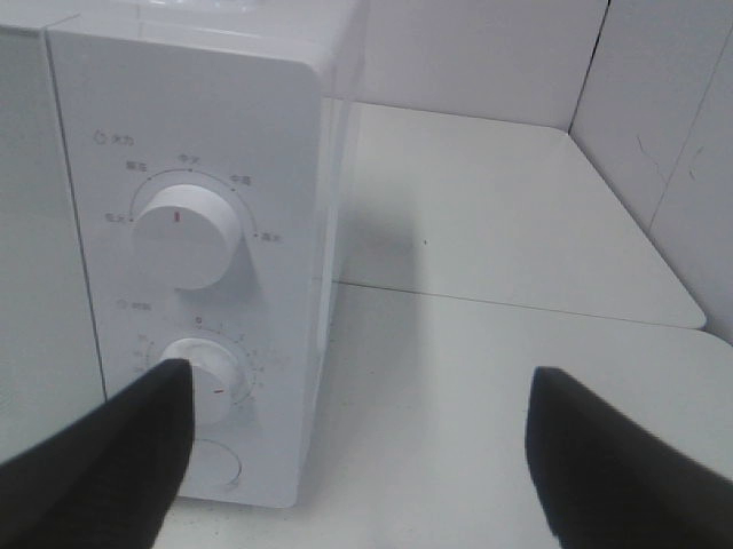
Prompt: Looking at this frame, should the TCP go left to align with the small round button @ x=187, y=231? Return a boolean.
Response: True

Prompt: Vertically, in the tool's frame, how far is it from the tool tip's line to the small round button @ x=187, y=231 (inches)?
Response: 0.3 up

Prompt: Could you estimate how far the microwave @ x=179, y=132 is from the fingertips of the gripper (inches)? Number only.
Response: 5.1

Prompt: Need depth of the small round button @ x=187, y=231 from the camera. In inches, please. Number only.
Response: 8.1

